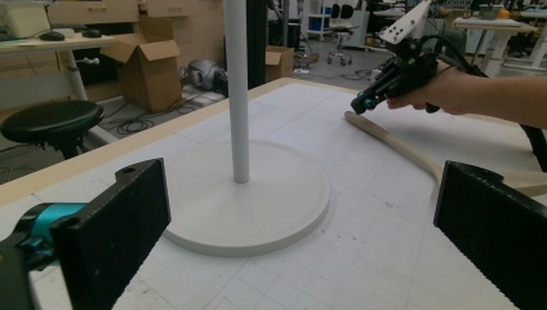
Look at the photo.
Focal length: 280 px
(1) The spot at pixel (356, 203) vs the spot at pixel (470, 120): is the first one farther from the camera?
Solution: no
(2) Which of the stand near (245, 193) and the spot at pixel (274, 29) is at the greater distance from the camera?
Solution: the spot at pixel (274, 29)
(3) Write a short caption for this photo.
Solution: Gripper's view of a cluttered workshop
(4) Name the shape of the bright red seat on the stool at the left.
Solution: The stool's seat is black, not red; it's round.
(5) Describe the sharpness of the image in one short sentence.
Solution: The image is somewhat soft and grainy, with little fine detail in the background.
